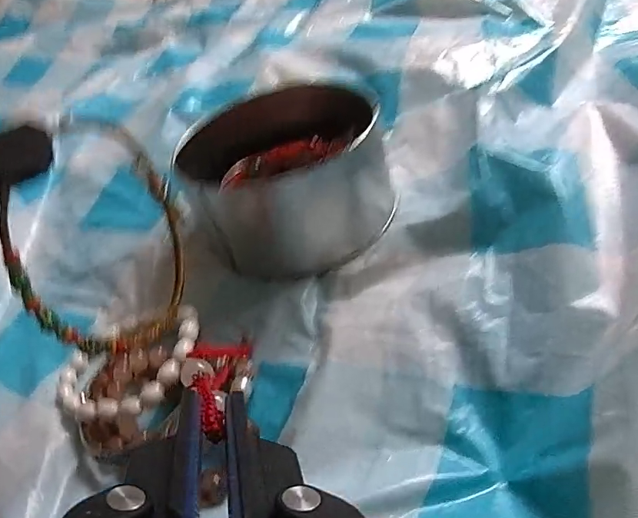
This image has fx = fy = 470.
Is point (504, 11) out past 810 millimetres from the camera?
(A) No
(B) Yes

A

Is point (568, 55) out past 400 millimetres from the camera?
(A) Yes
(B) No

B

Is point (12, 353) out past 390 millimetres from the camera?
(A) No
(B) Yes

A

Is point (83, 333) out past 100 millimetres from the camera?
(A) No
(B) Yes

B

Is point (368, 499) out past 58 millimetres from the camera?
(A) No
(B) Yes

B

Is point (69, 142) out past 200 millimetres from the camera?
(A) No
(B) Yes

B

